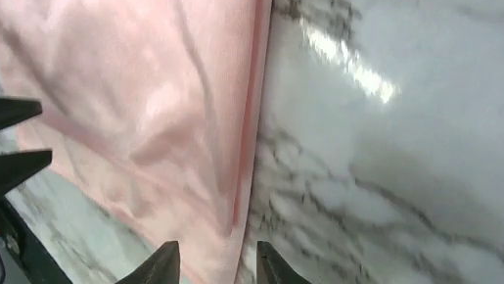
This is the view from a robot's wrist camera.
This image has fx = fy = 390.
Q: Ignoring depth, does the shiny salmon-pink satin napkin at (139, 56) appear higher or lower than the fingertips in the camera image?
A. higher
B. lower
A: A
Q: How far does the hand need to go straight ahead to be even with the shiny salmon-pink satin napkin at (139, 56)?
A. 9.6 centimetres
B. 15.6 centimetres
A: A
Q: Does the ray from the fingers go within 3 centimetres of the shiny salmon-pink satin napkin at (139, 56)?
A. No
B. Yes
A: A
